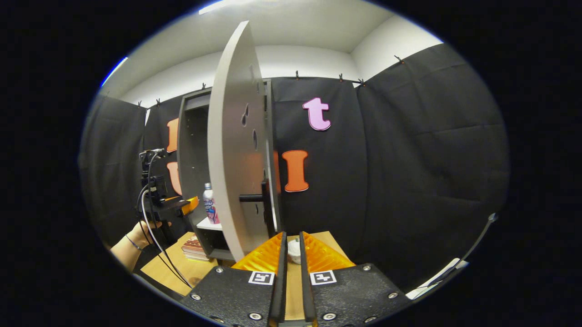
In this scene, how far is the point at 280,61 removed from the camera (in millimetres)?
347

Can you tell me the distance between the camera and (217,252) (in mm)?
159

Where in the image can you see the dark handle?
(254,198)

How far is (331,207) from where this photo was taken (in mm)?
293

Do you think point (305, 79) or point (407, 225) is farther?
point (305, 79)

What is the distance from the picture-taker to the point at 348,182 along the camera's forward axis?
293 mm

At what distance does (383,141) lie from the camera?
25.5 centimetres

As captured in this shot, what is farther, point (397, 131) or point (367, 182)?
point (367, 182)

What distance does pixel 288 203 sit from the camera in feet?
0.937

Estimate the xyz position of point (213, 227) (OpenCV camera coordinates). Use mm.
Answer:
(-100, 87, 147)

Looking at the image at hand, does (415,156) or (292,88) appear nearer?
(415,156)

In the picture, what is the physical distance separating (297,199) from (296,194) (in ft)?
0.044

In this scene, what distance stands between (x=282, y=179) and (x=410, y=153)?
254mm

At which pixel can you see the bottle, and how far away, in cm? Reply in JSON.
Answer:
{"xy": [209, 205], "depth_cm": 15.9}

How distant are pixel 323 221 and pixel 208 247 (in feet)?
0.776

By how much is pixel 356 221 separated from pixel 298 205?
151 millimetres

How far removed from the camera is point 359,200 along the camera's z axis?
29.5cm

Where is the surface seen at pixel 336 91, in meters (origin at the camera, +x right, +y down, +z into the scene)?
(0.103, -0.202, 0.285)

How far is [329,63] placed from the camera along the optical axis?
15.37 inches
